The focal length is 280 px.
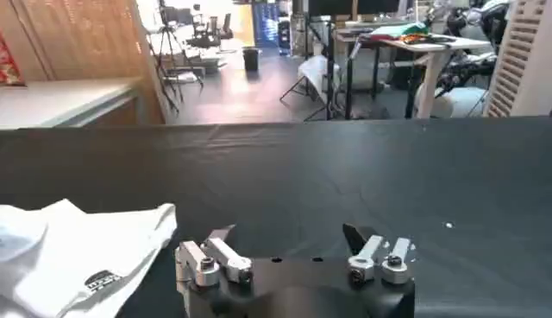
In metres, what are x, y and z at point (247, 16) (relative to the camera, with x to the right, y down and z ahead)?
(-0.619, -3.020, 5.817)

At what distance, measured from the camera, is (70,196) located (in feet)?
1.376

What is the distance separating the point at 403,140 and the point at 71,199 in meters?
0.549

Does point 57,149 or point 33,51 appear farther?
point 33,51

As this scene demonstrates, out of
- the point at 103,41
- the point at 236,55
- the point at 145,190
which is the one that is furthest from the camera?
the point at 236,55

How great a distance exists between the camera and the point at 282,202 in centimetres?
37.0

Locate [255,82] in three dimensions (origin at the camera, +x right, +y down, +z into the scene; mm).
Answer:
(-353, -1281, 4520)

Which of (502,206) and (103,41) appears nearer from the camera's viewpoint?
(502,206)

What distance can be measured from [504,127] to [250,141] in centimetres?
48.0

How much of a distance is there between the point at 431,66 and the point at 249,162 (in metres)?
1.433

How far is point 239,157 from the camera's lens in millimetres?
488

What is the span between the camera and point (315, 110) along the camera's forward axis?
10.585 ft

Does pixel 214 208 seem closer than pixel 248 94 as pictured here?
Yes

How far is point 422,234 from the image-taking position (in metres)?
0.302

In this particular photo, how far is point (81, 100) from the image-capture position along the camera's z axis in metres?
0.924

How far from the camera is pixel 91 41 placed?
4.111ft

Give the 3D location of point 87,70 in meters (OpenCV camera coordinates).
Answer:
(-0.901, -0.435, 1.316)

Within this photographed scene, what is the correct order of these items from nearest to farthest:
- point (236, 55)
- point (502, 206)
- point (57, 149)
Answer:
point (502, 206)
point (57, 149)
point (236, 55)

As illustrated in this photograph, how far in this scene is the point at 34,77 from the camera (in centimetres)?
137.6

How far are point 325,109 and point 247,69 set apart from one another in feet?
9.143

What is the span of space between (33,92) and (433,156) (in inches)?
54.29

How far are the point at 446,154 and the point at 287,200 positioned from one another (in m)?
0.276

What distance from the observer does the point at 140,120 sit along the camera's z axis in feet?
4.005
